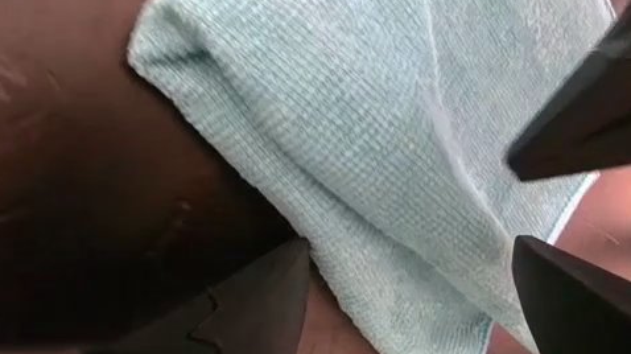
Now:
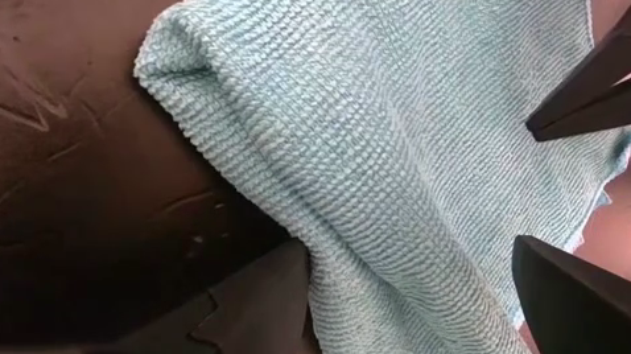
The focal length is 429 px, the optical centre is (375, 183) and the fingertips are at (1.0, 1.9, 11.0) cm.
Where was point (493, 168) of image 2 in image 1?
[505, 117]
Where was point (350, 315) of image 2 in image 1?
[368, 280]
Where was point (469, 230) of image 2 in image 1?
[488, 179]
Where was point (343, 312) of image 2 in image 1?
[362, 278]
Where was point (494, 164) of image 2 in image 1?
[506, 113]
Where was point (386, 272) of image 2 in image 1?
[400, 238]
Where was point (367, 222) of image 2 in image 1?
[378, 194]
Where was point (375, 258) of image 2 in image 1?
[389, 226]
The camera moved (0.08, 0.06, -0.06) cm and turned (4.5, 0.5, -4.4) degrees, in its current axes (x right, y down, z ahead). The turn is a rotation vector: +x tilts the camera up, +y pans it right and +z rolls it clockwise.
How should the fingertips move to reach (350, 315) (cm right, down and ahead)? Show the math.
Same point in image 1: (368, 280)
Lens distortion: small
With the camera's turn undone = (368, 280) rotated by (-4.5, -0.5, 4.4) degrees = (355, 315)
Disparity in x = 355 - 350 = 5 px, too small to triangulate
Estimated depth ≈ 11.1 cm
Right of the camera = (x - centre x) * depth / focal length = (350 - 375) * 11.1 / 429 = -0.6 cm
Down from the camera = (y - centre y) * depth / focal length = (315 - 183) * 11.1 / 429 = 3.4 cm
Offset = (right, down, depth) - fingertips = (-0.6, 3.4, 11.1) - (1.0, 1.9, 11.0) = (-1.6, 1.5, 0.1) cm
Between the fingers? maybe
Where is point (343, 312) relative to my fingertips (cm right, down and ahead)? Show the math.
Same point in image 1: (362, 278)
Lens distortion: small
With the camera's turn undone = (362, 278) rotated by (-4.5, -0.5, 4.4) degrees = (349, 313)
Disparity in x = 349 - 343 = 6 px, too small to triangulate
Estimated depth ≈ 11.0 cm
Right of the camera = (x - centre x) * depth / focal length = (343 - 375) * 11.0 / 429 = -0.8 cm
Down from the camera = (y - centre y) * depth / focal length = (312 - 183) * 11.0 / 429 = 3.3 cm
Offset = (right, down, depth) - fingertips = (-0.8, 3.3, 11.0) - (1.0, 1.9, 11.0) = (-1.8, 1.4, 0.0) cm
Between the fingers? maybe
